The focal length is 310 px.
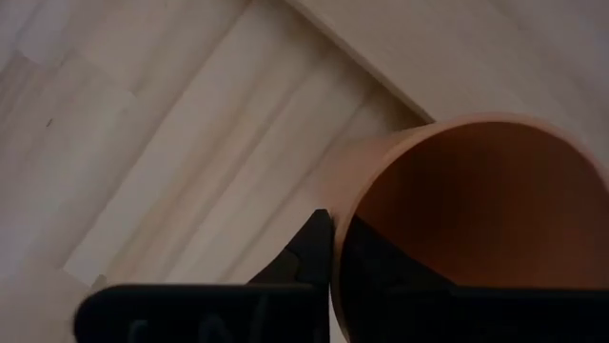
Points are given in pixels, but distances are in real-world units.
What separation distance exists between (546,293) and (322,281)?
0.118ft

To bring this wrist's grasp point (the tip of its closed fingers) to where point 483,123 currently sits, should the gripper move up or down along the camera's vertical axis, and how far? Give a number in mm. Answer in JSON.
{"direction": "up", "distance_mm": 34}

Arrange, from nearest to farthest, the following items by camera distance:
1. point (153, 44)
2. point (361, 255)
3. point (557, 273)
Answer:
point (361, 255) → point (557, 273) → point (153, 44)

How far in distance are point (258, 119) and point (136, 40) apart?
88mm

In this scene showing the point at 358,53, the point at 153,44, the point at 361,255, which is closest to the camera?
the point at 361,255

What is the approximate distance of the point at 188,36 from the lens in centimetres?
19.0

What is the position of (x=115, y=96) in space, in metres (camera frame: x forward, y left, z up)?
(0.192, 0.120, 0.049)

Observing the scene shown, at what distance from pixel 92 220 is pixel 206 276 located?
3.27 inches

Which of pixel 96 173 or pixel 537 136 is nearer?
pixel 537 136

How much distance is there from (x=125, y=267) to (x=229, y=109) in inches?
5.03

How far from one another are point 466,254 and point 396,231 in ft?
0.129

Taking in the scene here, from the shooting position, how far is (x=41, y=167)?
19.4 cm

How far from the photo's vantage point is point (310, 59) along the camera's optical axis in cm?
19.7

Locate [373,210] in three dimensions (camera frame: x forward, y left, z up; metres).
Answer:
(0.174, -0.038, -0.020)

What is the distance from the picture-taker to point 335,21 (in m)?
0.153

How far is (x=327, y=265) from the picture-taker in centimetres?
6.8

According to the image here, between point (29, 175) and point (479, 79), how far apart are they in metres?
0.274

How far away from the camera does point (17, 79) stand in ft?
0.612

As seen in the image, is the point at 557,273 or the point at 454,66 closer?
the point at 557,273

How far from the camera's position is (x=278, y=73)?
19.7cm

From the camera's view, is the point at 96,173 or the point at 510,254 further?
the point at 96,173

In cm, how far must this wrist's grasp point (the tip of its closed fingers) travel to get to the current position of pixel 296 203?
10.0

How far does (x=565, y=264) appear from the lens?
10.4 cm

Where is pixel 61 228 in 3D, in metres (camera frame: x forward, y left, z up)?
(0.200, 0.161, -0.035)

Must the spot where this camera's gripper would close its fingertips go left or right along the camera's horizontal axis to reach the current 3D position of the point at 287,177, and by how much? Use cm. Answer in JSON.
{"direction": "left", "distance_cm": 2.3}

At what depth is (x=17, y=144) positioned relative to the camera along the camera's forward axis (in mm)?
191

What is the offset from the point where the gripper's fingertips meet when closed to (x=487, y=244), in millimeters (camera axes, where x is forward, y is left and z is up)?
(23, -69, -11)
